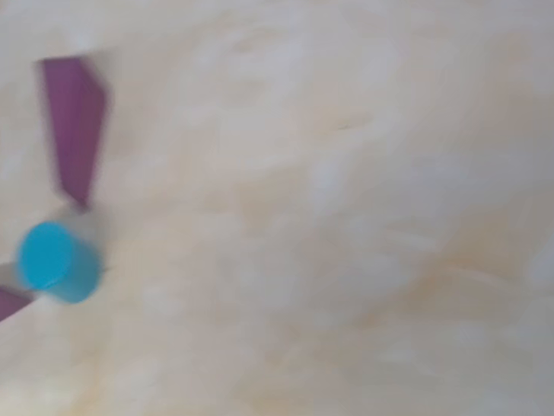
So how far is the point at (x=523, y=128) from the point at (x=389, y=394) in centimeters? 9.9 cm.
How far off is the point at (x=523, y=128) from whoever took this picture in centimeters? 22.1 cm.
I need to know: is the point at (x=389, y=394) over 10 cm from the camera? Yes.
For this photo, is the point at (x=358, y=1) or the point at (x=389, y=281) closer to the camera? The point at (x=389, y=281).
